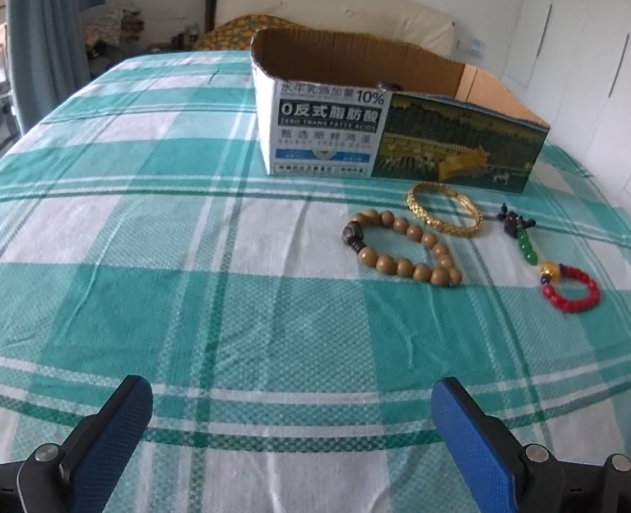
> How far is the spot at (428, 58) from me, looking through this camera?
39.6 centimetres
> So how far is the spot at (258, 289) from the spot at (121, 56)?
238.1 centimetres
> How long would a straight line from the spot at (8, 399) to the spot at (428, 58) be?
53.7 centimetres
> Not the pixel distance, the real one: how far is the spot at (252, 90) from the spot at (252, 337)?
38.8 centimetres
> Is the spot at (8, 399) nearer to the point the photo was taken from than the spot at (121, 56)?
yes
